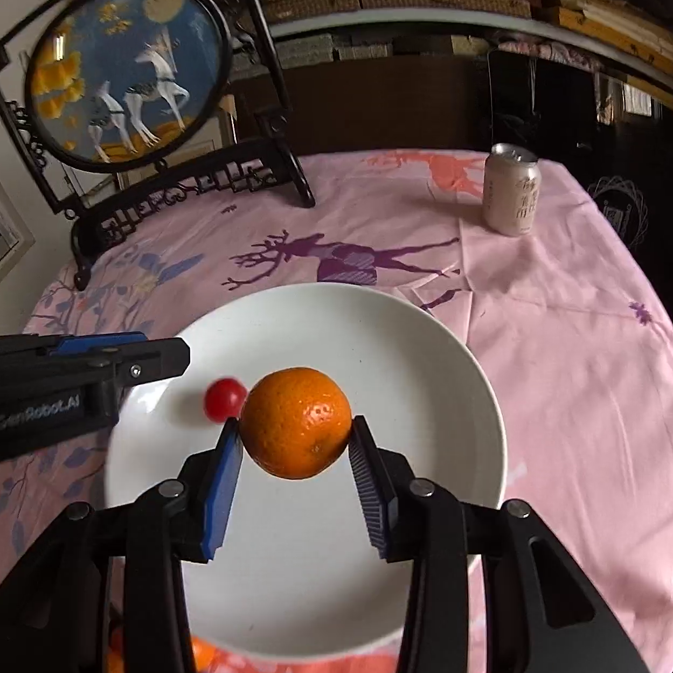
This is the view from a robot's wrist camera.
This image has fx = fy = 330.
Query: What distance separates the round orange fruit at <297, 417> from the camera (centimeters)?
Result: 10.5cm
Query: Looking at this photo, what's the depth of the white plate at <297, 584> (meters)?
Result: 0.151m
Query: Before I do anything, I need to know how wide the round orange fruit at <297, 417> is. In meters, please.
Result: 0.039m
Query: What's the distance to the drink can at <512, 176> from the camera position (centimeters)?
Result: 24.5cm
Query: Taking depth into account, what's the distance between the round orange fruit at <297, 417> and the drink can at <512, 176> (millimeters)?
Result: 315mm
